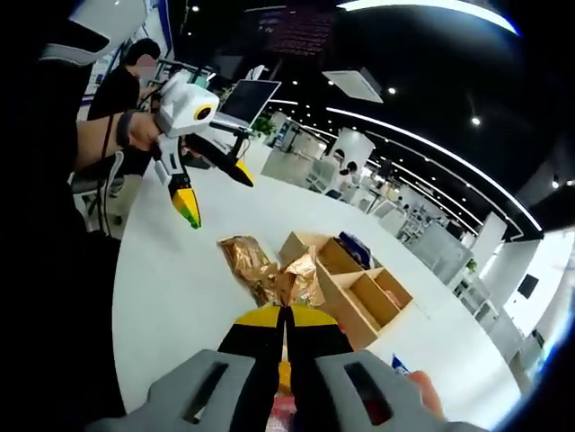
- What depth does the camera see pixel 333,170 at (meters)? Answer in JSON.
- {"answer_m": 3.114}
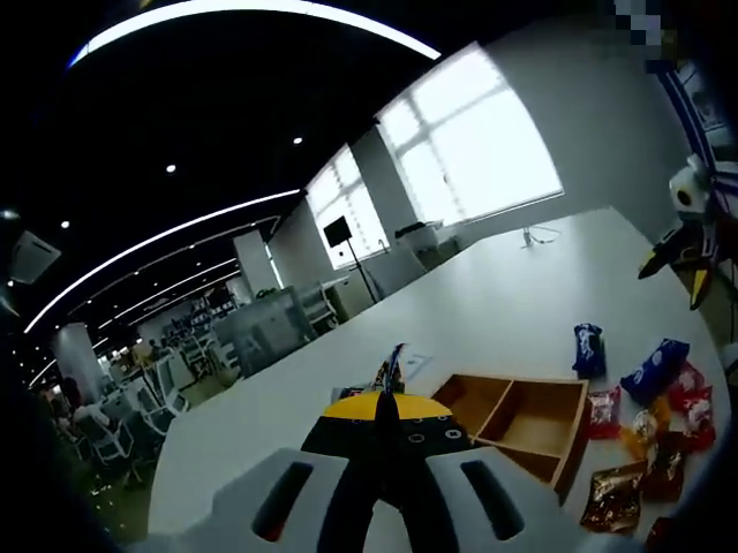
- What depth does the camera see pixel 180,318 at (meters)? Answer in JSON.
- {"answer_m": 4.052}
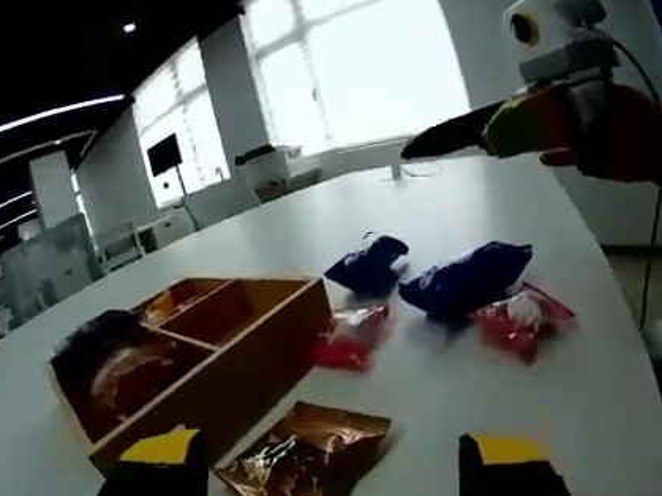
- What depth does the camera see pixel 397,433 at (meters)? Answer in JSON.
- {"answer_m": 0.146}
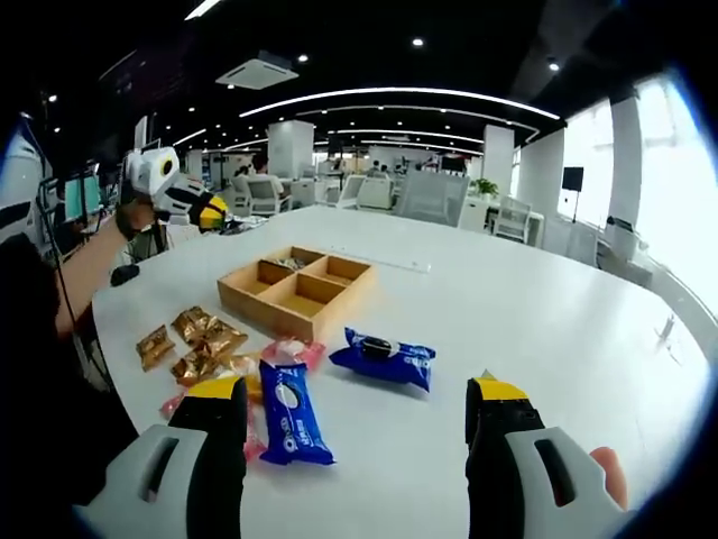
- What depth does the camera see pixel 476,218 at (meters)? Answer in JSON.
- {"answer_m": 2.902}
